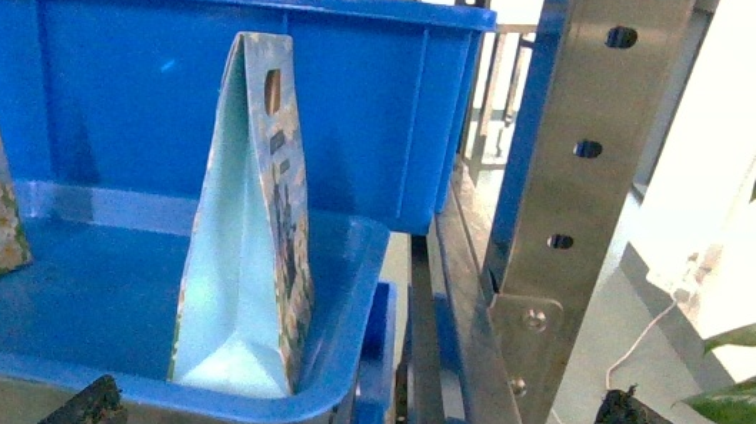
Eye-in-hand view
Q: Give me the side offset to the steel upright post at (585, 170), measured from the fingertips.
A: 11.8 centimeters right
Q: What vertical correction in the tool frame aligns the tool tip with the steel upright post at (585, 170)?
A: 2.6 centimeters down
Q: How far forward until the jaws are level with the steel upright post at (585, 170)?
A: 18.3 centimeters
